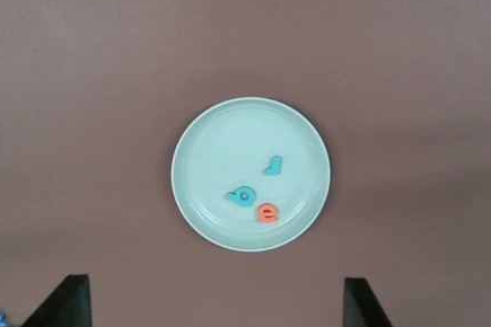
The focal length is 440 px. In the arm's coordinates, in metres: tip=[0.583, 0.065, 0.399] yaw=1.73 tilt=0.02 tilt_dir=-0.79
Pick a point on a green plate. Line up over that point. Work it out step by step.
Green plate: at (251, 155)
Spot straight below the gripper: (244, 135)
Gap right in the picture ≈ 0.008 m
Gap up in the picture ≈ -0.026 m
Picture right, in the arm's axes = (cos(yaw), sin(yaw)) = (cos(1.73), sin(1.73)) = (-0.159, 0.987)
Picture up, in the arm's axes = (-sin(yaw), cos(yaw)) = (-0.987, -0.159)
Move = gap right * picture right + gap up * picture up = 0.008 * (-0.159, 0.987) + (-0.026) * (-0.987, -0.159) = (0.024, 0.012) m
Target = tip + move = (0.583, 0.065) + (0.024, 0.012) = (0.607, 0.077) m
Distance to move = sqrt(0.024^2 + 0.012^2) = 0.027 m
Lined up to begin with (within 0.02 m)? 0.027 >= 0.02, so no
